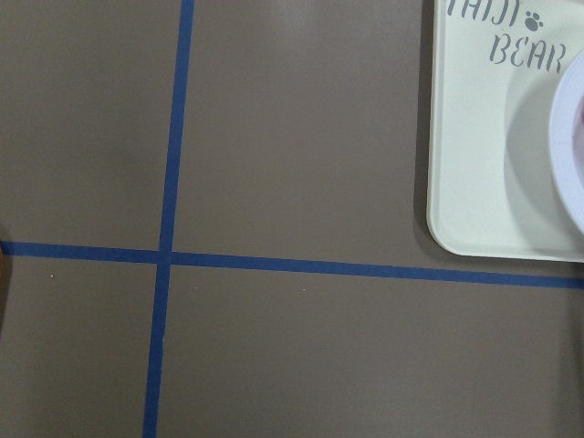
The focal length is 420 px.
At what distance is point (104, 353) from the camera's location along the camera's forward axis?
1.038 feet

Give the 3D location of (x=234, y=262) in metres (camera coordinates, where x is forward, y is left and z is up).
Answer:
(0.339, 0.047, -0.033)

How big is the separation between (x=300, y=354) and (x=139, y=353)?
125 mm

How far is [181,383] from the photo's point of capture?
32.5 centimetres

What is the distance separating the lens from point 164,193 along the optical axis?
333 millimetres

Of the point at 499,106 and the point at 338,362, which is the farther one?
the point at 499,106

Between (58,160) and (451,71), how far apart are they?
33.8cm

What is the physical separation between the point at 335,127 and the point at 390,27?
0.107 metres

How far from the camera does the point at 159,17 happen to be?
13.46 inches

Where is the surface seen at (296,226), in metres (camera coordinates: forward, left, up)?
(0.350, -0.003, -0.004)

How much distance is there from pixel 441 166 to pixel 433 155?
0.014 metres

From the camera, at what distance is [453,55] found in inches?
15.15

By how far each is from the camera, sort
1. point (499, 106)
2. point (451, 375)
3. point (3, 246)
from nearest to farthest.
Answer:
point (3, 246), point (451, 375), point (499, 106)

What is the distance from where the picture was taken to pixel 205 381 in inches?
12.93

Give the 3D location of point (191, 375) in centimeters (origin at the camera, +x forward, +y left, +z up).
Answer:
(32.7, 7.8, -11.9)

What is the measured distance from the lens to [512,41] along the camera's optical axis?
39.6 centimetres

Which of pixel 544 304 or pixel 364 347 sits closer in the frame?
pixel 364 347

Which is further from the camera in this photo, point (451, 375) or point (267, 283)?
point (451, 375)

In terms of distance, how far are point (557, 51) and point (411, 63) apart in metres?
0.151

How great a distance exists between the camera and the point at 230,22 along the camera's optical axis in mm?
352

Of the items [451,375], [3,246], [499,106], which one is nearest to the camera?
[3,246]

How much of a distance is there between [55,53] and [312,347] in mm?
306

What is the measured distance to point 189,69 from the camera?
343 millimetres
